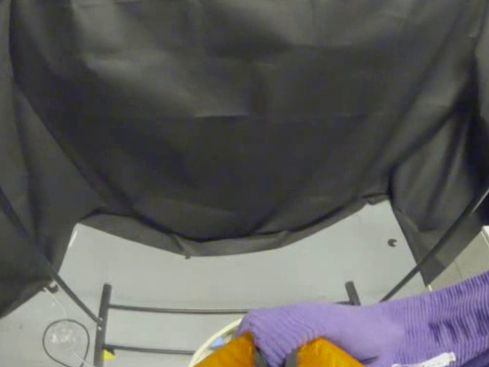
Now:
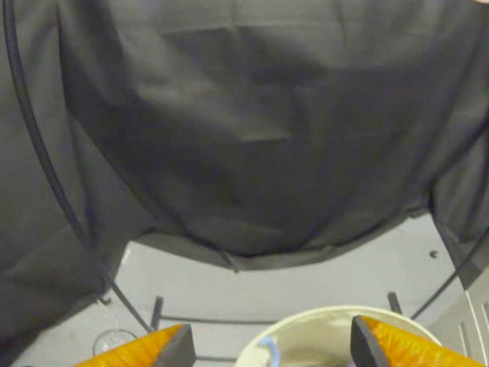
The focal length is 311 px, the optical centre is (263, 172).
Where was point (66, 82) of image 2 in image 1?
[16, 53]
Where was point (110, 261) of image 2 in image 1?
[56, 245]
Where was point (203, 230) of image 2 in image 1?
[152, 213]
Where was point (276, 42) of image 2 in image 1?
[238, 14]
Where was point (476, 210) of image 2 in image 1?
[437, 200]
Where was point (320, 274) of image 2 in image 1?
[275, 261]
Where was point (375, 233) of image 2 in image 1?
[331, 219]
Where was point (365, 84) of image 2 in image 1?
[330, 63]
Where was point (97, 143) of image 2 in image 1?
[44, 119]
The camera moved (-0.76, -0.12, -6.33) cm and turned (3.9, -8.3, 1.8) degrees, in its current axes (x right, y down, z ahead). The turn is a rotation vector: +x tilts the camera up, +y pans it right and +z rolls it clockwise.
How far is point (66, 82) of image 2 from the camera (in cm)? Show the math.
Same point in image 1: (16, 53)
Lens distortion: too large to triangulate
Depth ~ 91.1 cm
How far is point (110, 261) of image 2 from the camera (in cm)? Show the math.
Same point in image 1: (56, 245)
Lens distortion: too large to triangulate
Depth ~ 130.4 cm
